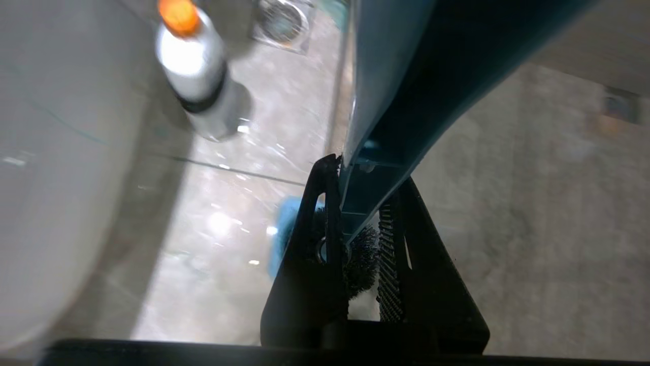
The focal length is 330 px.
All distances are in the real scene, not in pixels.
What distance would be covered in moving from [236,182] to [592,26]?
674 millimetres

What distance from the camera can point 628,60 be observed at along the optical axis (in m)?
0.647

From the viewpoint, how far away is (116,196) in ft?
1.647

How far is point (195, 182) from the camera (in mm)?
531

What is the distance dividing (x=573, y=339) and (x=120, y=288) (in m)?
0.779

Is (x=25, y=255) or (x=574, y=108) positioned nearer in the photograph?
(x=25, y=255)

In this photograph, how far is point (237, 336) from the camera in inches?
20.38

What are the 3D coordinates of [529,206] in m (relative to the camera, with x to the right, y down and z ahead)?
(0.385, 0.045, 0.621)

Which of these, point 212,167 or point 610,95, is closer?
point 212,167

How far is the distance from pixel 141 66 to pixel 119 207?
22.1cm

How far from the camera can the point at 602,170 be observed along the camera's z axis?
67.7 centimetres

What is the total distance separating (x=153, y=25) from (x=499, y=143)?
64.7 centimetres

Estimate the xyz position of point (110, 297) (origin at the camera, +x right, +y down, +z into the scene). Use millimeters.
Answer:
(-324, 170, 486)

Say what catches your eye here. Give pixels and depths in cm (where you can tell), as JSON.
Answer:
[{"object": "slate-blue handle", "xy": [396, 75]}, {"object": "orange cap", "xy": [180, 17], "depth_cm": 28.3}]

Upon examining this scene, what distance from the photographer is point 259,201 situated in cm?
54.2

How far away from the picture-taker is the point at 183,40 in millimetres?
306

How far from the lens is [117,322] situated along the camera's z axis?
48.3 centimetres
